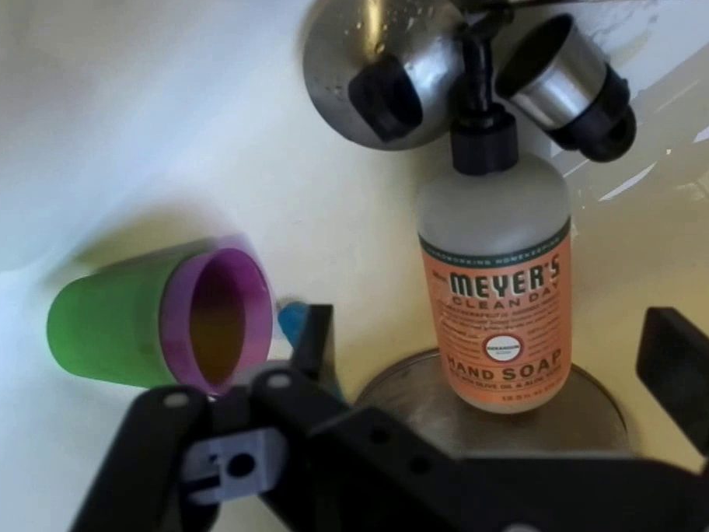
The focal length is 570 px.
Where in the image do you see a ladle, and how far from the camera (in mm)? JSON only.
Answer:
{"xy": [339, 50], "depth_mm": 216}

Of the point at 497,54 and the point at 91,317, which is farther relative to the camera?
the point at 91,317

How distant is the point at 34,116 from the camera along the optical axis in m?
0.279

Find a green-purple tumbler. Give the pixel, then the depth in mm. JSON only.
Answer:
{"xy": [117, 327], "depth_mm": 282}

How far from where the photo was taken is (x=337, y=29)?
0.215 metres

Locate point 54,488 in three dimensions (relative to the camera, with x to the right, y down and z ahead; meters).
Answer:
(-0.173, 0.129, 0.337)

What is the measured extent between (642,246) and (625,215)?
2.1 cm

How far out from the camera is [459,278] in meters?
0.228

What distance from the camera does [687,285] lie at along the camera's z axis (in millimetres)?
291

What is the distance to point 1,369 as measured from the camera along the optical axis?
340 mm

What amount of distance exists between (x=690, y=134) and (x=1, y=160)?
12.83 inches

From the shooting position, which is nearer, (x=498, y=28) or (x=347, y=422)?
(x=347, y=422)

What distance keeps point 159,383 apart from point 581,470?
0.234 meters

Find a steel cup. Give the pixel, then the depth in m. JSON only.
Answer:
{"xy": [553, 79], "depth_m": 0.199}

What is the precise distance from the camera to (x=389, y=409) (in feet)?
1.059

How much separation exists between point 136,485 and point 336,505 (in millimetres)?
33

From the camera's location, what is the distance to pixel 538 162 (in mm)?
226

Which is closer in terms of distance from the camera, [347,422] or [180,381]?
[347,422]

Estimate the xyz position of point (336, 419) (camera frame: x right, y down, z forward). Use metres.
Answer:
(-0.003, 0.026, 0.097)

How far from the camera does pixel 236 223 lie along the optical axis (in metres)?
0.305
